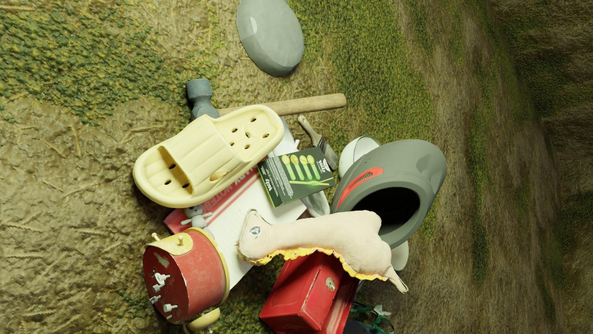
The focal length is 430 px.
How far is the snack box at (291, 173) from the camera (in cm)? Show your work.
Edges: (264, 185), (327, 163)
Actual span parallel to the image plane ≈ 11.9 cm
Span in pixels = sqrt((327 - 264)^2 + (185 - 163)^2) = 67 px
Depth = focal length * actual span / span in pixels = 430 * 11.9 / 67 = 76.4 cm
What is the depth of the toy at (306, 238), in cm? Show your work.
Edges: (237, 249), (403, 282)
Actual span parallel to the image plane ≈ 27.4 cm
Span in pixels = sqrt((403 - 237)^2 + (282 - 249)^2) = 169 px
Depth = focal length * actual span / span in pixels = 430 * 27.4 / 169 = 69.7 cm
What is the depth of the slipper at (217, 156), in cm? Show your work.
Edges: (145, 196), (275, 112)
Actual span parallel to the image plane ≈ 23.4 cm
Span in pixels = sqrt((275 - 145)^2 + (196 - 112)^2) = 155 px
Depth = focal length * actual span / span in pixels = 430 * 23.4 / 155 = 64.9 cm
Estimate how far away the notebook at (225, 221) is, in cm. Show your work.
Edges: (306, 208), (230, 286)
Actual span parallel to the image plane ≈ 18.0 cm
Span in pixels = sqrt((306 - 230)^2 + (286 - 208)^2) = 109 px
Depth = focal length * actual span / span in pixels = 430 * 18.0 / 109 = 71.0 cm
